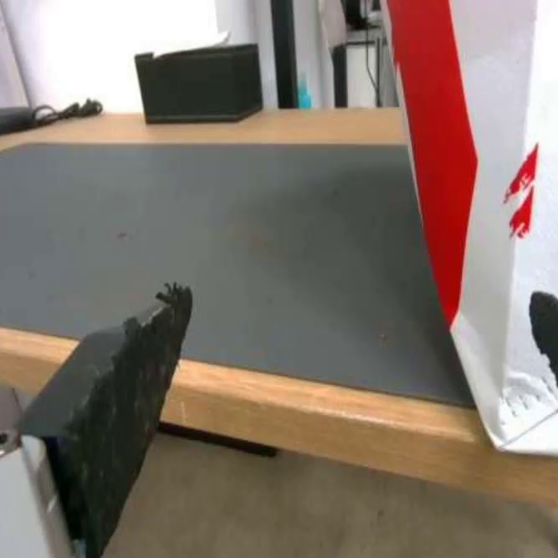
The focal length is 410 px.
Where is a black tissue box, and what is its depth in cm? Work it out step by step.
Location: (203, 84)
Edge pixels: (141, 91), (260, 80)
Apparent span = √((260 - 141)² + (91 - 80)²) = 120 px
Actual span ≈ 22.9 cm
Distance from the camera = focal length × actual span / apparent span = 410 × 22.9 / 120 = 78.2 cm
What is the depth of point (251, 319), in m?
0.274
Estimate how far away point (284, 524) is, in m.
1.088
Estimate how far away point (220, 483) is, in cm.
119.5
